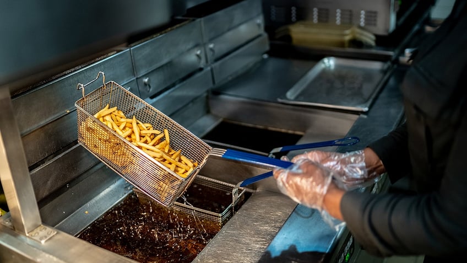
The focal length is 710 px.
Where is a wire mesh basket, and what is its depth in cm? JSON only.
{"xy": [129, 151], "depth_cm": 174.7}
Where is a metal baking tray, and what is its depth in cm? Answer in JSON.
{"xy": [339, 84], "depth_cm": 256.1}
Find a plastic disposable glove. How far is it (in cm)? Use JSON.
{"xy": [343, 166], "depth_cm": 177.8}
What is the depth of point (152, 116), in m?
1.921
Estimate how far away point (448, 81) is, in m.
1.404
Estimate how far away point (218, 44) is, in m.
2.499
